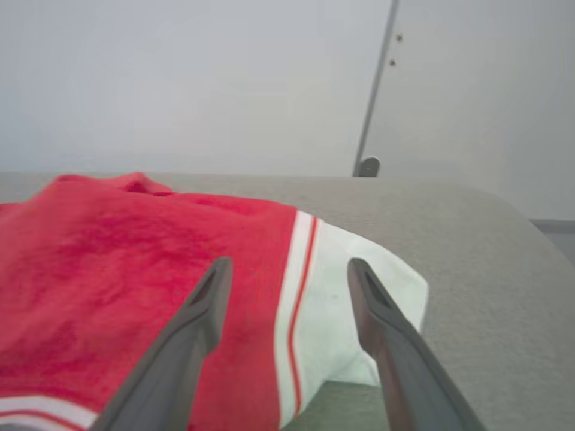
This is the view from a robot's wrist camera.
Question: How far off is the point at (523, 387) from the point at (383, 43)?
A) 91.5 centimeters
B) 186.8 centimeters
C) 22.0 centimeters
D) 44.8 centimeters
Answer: D

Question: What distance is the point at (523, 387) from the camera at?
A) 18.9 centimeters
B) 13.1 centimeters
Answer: A

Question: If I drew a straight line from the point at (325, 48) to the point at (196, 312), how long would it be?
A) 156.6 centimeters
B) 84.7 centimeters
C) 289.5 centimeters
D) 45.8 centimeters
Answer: D

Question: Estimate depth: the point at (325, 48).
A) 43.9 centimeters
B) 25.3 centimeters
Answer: A

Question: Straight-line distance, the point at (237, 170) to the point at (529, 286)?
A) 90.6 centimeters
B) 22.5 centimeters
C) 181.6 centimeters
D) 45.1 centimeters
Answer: D

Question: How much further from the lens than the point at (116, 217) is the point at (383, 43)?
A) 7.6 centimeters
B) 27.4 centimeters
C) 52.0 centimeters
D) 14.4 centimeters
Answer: B

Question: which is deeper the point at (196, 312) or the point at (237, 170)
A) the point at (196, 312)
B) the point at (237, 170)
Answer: B

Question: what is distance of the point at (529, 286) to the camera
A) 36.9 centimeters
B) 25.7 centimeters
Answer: B

